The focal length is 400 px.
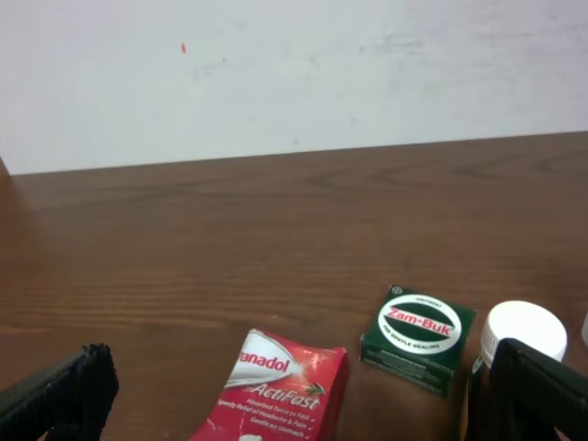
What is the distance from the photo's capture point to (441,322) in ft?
0.899

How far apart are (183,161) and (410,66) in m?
0.376

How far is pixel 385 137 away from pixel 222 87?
0.254m

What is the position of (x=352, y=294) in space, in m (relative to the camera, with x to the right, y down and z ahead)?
(0.050, 0.064, 0.344)

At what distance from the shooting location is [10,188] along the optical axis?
640mm

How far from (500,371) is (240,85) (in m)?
0.555

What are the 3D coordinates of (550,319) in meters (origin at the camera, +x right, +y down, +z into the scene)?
(0.107, 0.041, 0.165)

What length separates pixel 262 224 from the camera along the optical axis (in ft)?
1.498

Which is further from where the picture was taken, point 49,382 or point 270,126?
point 270,126

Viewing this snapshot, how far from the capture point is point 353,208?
0.463m

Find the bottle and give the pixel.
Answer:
[523,333]

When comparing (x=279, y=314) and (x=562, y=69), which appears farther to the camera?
(x=562, y=69)

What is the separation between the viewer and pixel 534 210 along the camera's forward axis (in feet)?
1.378

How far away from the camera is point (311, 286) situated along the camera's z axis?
1.179 feet

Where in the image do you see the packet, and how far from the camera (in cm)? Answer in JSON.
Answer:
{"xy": [284, 391], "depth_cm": 23.2}

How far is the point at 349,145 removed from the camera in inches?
24.17

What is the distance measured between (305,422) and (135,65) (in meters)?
0.550

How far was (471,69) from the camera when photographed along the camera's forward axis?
54.1 cm

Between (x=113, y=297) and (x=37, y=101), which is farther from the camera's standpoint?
(x=37, y=101)

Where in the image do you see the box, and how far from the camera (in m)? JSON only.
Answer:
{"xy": [419, 333], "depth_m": 0.269}
